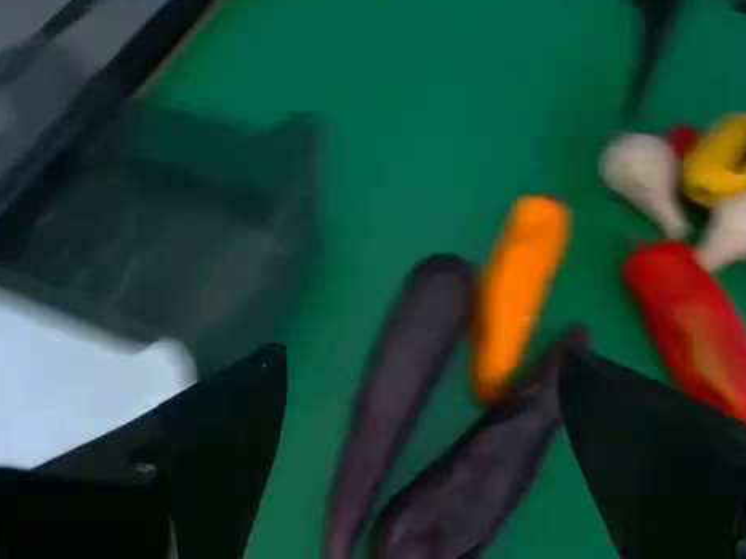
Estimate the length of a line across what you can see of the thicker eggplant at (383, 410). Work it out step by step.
Actual span ≈ 14.4 cm
Edge pixels: (327, 524), (459, 259)
Span in pixels = √((459 − 327)² + (524 − 259)²) = 296 px
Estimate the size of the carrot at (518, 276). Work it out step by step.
Actual span ≈ 11.6 cm
Edge pixels: (473, 389), (550, 199)
Span in pixels = √((550 − 473)² + (389 − 199)²) = 205 px
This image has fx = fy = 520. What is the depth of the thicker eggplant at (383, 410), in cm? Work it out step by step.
Distance = focal length × actual span ÷ span in pixels = 520 × 14.4 ÷ 296 = 25.3 cm
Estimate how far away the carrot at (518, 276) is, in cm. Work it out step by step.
Distance = focal length × actual span ÷ span in pixels = 520 × 11.6 ÷ 205 = 29.4 cm
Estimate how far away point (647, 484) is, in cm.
7.8
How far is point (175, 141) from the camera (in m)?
0.318
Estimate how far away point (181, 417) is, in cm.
6.9
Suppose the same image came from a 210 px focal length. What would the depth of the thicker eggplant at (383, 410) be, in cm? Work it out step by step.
Distance = focal length × actual span ÷ span in pixels = 210 × 14.4 ÷ 296 = 10.2 cm
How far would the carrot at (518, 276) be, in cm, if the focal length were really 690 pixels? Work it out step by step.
Distance = focal length × actual span ÷ span in pixels = 690 × 11.6 ÷ 205 = 39.0 cm
